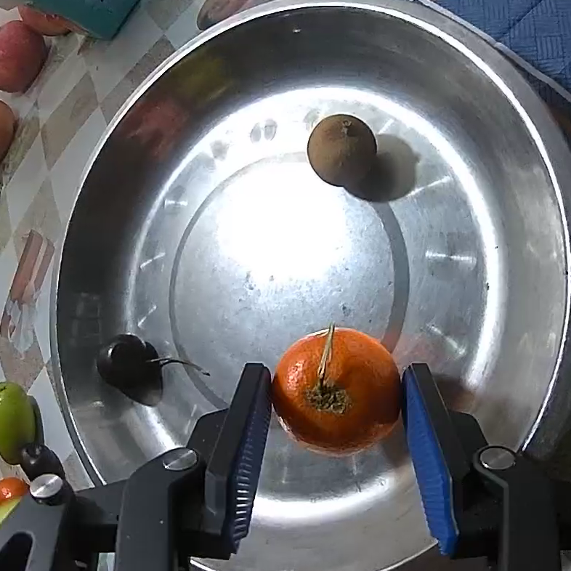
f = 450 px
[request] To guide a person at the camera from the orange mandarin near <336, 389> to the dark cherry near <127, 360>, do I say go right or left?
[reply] Left
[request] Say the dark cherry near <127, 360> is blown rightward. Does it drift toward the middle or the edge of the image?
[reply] The middle
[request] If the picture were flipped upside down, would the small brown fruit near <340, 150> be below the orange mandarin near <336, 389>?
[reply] Yes
